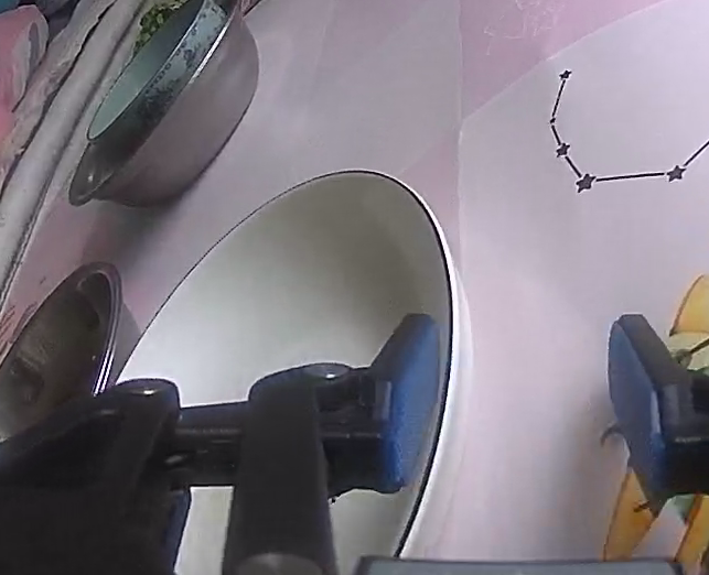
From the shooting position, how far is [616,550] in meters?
0.154

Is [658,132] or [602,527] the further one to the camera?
[658,132]

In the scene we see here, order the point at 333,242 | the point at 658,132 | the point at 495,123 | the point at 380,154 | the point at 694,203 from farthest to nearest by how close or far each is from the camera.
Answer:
the point at 380,154, the point at 495,123, the point at 333,242, the point at 658,132, the point at 694,203

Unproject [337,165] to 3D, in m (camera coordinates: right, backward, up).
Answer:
(-0.007, -0.345, 0.051)

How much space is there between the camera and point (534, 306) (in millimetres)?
208

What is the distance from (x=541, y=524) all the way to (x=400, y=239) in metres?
0.082

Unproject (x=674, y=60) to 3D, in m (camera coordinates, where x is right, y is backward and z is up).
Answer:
(0.091, -0.217, 0.064)

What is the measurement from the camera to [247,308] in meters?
0.249

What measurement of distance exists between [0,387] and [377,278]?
322 mm

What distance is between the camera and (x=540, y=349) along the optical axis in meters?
0.198

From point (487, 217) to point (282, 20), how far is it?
33.7 cm

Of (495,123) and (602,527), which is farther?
(495,123)

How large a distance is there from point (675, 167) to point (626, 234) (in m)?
0.021

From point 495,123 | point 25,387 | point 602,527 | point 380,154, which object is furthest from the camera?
point 25,387

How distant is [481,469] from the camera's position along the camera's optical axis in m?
0.194

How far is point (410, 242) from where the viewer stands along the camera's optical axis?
0.694 feet

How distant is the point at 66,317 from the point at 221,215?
4.25 inches

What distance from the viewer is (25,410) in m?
0.445

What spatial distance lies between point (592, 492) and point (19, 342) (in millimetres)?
381

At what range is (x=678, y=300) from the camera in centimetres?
17.2

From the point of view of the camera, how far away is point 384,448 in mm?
95

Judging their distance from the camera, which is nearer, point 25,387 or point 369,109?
point 369,109

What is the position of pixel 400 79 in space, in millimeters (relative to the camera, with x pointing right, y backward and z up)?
(19, -339, 87)
